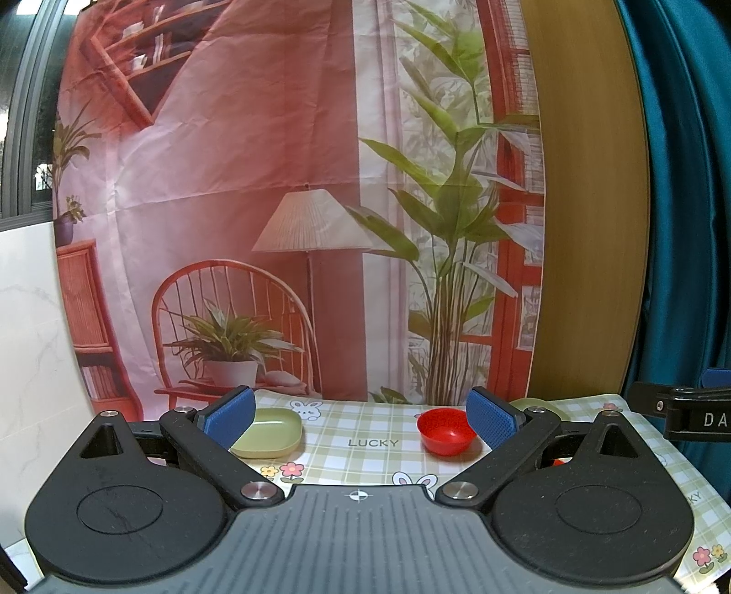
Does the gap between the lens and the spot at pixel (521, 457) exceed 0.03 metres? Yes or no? Yes
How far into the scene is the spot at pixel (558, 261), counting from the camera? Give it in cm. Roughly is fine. Looks like 64 centimetres.
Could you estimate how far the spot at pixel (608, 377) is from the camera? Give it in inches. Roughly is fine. About 27 inches from the camera.
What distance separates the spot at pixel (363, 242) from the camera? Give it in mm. It's 651 millimetres away.
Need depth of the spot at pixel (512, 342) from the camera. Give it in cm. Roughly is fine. I'd estimate 69 centimetres.
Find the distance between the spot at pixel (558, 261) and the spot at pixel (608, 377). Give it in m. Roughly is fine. ~0.35 metres
